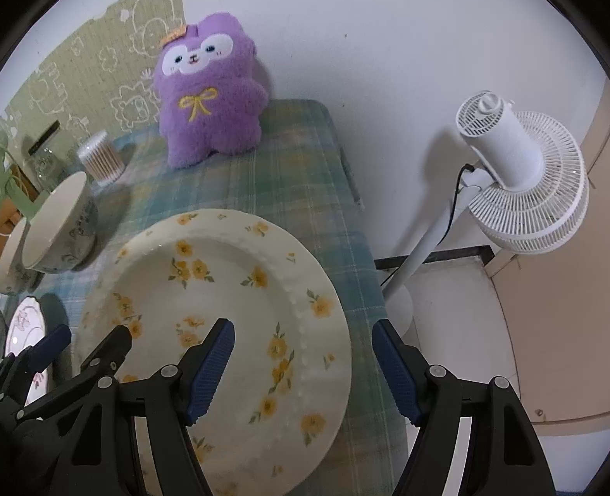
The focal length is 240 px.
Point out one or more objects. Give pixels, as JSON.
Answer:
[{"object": "white floor fan", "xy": [525, 181]}]

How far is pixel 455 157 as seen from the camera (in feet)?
1.510

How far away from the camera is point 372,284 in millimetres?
166

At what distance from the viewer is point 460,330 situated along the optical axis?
792 millimetres

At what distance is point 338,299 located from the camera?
4.90 inches

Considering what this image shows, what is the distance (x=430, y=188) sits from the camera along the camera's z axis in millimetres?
553

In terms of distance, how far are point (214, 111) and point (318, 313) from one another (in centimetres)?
22.2

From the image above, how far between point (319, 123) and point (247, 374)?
291 millimetres

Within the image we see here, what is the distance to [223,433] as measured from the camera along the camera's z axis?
0.106 metres

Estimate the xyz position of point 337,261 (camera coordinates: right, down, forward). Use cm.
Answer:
(2.4, 1.0, 17.6)

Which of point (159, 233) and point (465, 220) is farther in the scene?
point (465, 220)

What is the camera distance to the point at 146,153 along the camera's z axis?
28.5cm

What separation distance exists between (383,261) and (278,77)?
73.7 centimetres

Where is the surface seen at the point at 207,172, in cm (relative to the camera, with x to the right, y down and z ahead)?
(-10.7, -8.4, 24.0)

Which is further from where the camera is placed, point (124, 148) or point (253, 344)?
point (124, 148)

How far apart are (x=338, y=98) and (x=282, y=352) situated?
1.274ft

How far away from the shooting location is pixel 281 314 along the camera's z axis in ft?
0.433

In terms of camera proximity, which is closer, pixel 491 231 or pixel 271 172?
pixel 271 172
